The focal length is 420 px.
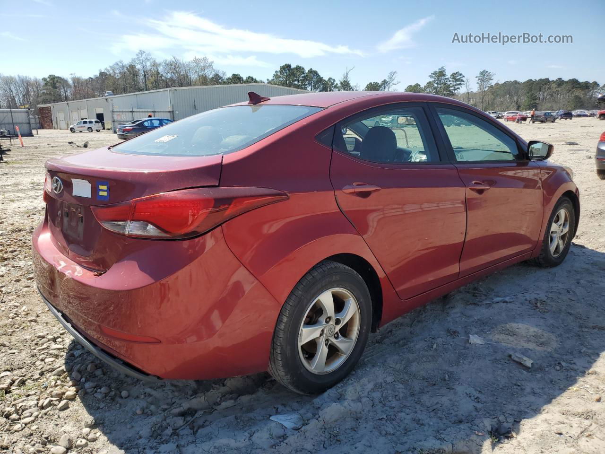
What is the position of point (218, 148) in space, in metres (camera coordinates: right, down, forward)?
(-0.44, -0.42, 2.24)

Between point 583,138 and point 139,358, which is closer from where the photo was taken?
point 139,358

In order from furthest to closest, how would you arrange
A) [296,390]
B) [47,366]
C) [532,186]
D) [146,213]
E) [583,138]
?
[583,138]
[532,186]
[47,366]
[296,390]
[146,213]

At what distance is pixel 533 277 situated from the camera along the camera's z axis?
408cm

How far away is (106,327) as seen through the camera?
1.94 meters

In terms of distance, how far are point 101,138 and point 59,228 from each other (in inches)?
1459

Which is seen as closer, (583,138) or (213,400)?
(213,400)

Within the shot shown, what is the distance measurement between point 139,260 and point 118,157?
0.77 meters

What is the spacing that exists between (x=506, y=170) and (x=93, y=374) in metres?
3.34

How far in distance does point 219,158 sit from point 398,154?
1248 mm

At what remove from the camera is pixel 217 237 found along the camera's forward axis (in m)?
1.85

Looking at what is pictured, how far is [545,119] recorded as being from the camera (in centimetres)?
5381

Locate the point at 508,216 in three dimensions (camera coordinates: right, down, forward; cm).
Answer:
(167, -9, 343)

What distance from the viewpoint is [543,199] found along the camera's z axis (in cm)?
381

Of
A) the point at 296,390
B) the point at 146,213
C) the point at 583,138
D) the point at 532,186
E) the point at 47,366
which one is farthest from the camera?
the point at 583,138

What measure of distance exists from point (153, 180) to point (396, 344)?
78.2 inches

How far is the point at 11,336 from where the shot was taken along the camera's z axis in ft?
9.95

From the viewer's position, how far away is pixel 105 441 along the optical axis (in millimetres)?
2111

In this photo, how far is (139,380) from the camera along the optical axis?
8.62ft

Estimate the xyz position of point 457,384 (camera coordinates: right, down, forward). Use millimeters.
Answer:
(915, 926, 2490)

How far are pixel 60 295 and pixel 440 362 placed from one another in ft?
7.41

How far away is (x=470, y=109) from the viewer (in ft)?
11.1

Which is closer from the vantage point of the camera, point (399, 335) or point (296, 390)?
point (296, 390)
